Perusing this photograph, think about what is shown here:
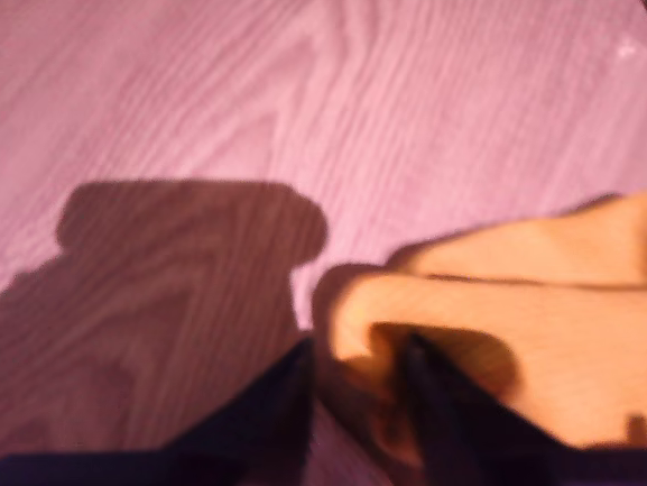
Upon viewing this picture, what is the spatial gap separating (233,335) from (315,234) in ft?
0.147

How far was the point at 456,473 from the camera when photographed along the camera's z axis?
8.9 centimetres

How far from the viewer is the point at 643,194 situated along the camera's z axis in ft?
0.556

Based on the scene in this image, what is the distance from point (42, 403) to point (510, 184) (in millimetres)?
177

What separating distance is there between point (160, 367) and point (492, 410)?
0.383 feet

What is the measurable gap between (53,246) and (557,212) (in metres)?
0.180

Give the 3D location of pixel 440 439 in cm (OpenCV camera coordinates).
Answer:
(2.3, 3.8, 9.8)

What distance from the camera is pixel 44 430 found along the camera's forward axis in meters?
0.166

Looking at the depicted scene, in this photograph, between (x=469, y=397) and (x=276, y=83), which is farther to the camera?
(x=276, y=83)

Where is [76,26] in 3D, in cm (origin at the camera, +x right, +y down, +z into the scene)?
(-9.6, -8.4, 20.2)

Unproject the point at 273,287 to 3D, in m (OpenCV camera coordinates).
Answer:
(-0.018, 0.016, 0.177)

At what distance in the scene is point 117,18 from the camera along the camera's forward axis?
20.3 cm

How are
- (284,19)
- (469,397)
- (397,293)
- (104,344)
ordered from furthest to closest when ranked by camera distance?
(284,19) → (104,344) → (397,293) → (469,397)

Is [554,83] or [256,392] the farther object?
[554,83]

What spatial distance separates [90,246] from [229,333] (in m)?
0.058

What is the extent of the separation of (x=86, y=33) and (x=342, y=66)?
0.100 m

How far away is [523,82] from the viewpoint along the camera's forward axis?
0.196 m

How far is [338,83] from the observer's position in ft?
0.642

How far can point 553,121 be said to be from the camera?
192mm

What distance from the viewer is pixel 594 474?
5.3cm

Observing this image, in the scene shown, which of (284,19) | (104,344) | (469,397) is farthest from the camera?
(284,19)

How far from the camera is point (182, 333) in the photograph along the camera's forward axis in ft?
0.568

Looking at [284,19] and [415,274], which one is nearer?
[415,274]
